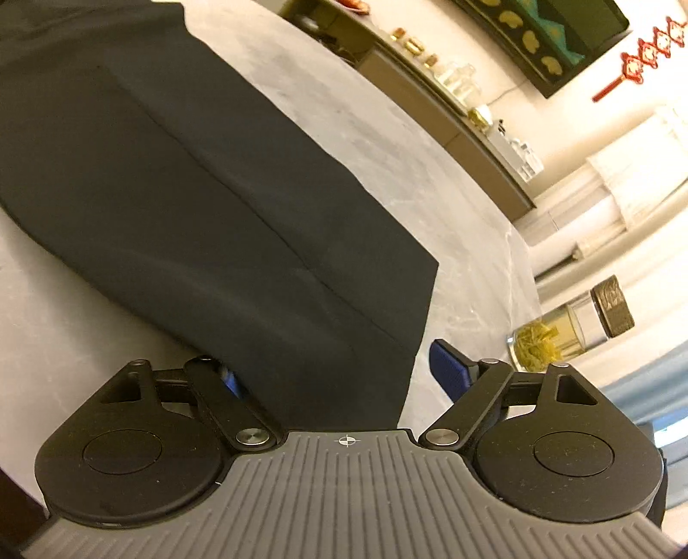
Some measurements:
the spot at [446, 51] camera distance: 1.35 metres
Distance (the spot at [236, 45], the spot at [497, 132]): 1.65 metres
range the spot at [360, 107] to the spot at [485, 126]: 1.44 metres
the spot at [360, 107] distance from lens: 0.40 metres
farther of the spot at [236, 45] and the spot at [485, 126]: The spot at [485, 126]
